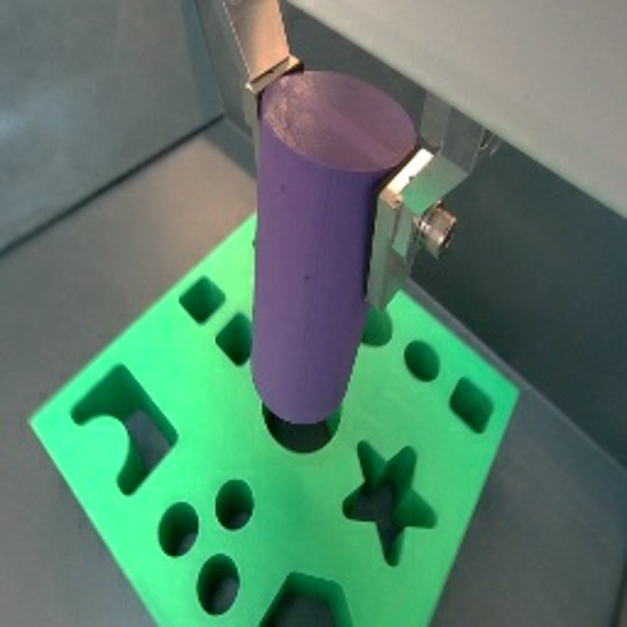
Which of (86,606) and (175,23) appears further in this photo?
(175,23)

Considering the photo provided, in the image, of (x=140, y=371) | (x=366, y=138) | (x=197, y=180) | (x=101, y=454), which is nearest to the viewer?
(x=366, y=138)

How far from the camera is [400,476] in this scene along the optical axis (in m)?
0.263

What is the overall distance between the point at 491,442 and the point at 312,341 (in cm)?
16.7

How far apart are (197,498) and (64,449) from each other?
0.082 meters

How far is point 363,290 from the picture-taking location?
142 millimetres

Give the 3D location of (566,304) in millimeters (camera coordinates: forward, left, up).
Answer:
(291, -200, 5)

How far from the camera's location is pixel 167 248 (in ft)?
1.202

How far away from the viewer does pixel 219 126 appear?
0.465 metres

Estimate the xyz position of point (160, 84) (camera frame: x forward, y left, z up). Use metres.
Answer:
(0.427, 0.164, 0.193)

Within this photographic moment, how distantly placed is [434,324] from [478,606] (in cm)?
14.5

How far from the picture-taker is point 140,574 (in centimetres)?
19.7

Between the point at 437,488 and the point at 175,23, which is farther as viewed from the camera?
the point at 175,23

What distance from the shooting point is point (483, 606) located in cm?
24.9

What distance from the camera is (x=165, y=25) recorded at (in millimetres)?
429

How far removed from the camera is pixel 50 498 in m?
0.255

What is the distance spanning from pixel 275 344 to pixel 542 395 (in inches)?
11.05

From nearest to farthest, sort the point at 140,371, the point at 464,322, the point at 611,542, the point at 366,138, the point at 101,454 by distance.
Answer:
1. the point at 366,138
2. the point at 101,454
3. the point at 140,371
4. the point at 611,542
5. the point at 464,322

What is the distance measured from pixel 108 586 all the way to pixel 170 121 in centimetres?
35.4

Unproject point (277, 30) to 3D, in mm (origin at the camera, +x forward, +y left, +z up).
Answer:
(135, 10, 76)

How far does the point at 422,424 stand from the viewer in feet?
0.823

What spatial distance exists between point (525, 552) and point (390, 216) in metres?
0.252

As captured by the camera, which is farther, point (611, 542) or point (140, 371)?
point (611, 542)
